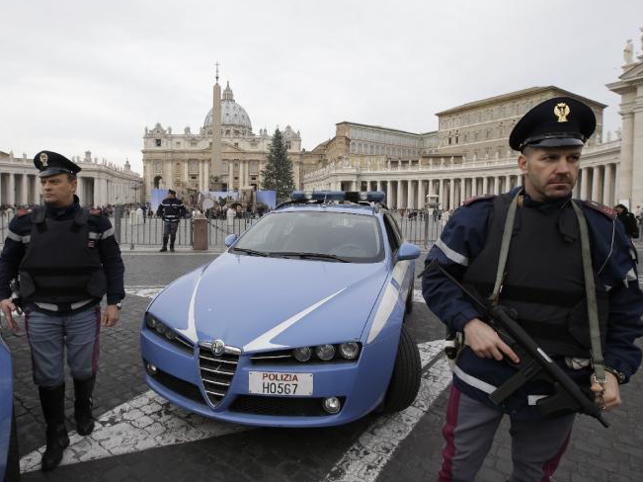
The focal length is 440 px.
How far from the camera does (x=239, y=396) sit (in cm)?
265

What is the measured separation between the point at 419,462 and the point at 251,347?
1.29 m

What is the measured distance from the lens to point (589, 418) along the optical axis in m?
3.52

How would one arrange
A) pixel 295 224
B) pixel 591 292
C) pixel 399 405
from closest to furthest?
pixel 591 292 < pixel 399 405 < pixel 295 224

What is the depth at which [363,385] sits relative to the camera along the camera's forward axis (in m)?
2.73

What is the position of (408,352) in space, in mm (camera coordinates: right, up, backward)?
(653, -836, -3320)

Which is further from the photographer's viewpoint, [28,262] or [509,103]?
[509,103]

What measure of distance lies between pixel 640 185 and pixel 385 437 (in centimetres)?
3566

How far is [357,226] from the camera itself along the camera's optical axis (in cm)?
464

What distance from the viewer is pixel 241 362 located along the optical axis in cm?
257

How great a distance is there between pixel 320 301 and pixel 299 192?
358 centimetres

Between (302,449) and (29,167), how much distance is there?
3580 inches

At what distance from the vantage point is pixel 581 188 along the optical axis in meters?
50.0

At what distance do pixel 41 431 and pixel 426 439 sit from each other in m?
2.69

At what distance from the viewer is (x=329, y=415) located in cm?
268

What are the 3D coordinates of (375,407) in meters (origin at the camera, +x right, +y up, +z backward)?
(0.37, -1.12, -2.97)

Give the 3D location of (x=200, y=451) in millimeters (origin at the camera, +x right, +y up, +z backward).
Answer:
(-773, -1352, -2806)

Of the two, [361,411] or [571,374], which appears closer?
[571,374]

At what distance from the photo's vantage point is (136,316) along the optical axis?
6.02m

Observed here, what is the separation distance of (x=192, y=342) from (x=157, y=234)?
665 inches

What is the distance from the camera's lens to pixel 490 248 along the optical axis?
1890mm

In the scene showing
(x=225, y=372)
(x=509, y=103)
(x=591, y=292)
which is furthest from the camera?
(x=509, y=103)

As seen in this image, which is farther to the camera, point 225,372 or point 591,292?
point 225,372
